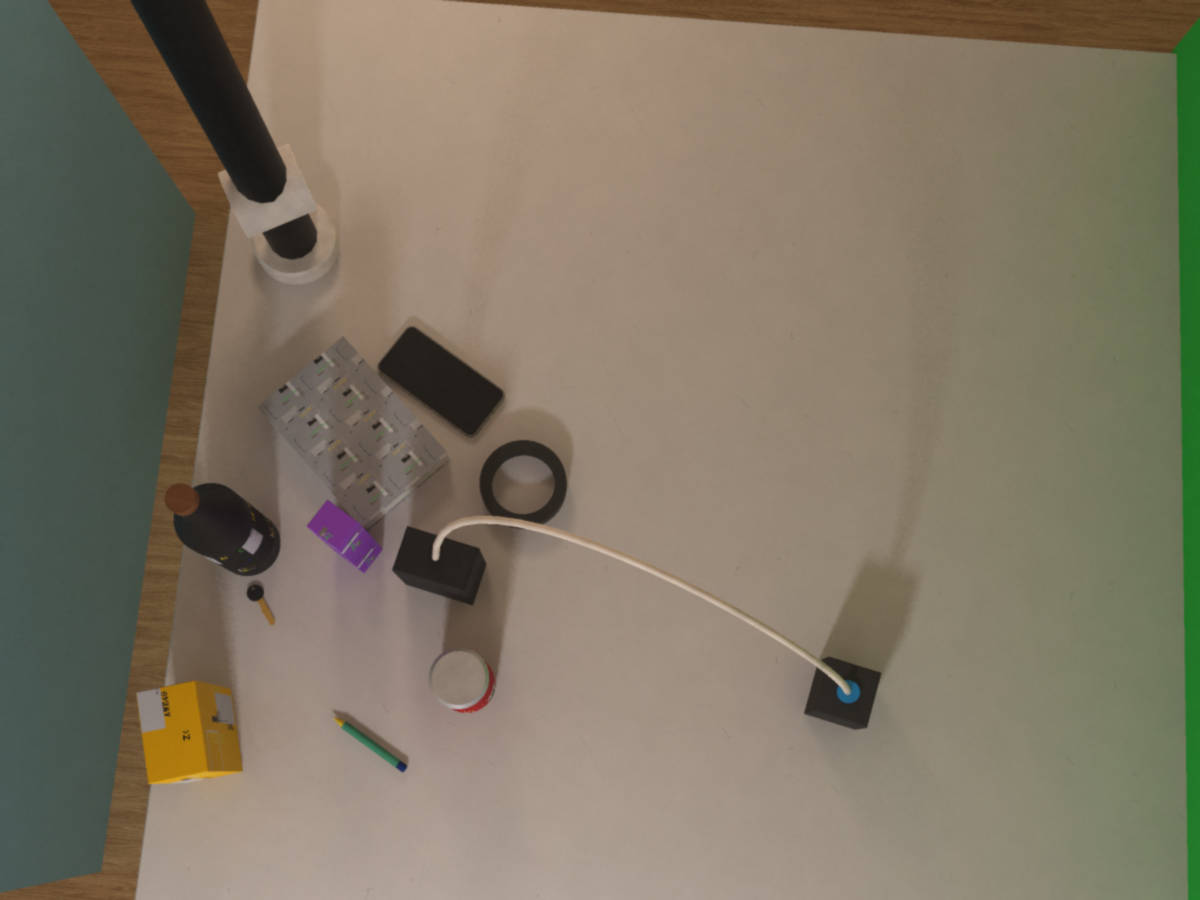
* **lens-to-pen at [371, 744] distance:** 5.5 feet
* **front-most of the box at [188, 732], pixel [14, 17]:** the box at [188, 732]
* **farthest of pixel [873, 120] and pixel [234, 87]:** pixel [873, 120]
